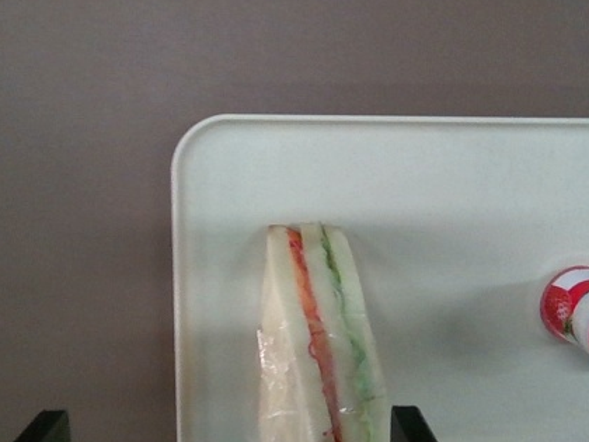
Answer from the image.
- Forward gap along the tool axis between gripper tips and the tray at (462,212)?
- 17.8 cm
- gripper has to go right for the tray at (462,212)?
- yes
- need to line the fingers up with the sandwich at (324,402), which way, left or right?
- right
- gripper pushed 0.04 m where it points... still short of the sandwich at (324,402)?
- yes
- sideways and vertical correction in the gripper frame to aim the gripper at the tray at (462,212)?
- 13.3 cm right, then 2.6 cm up
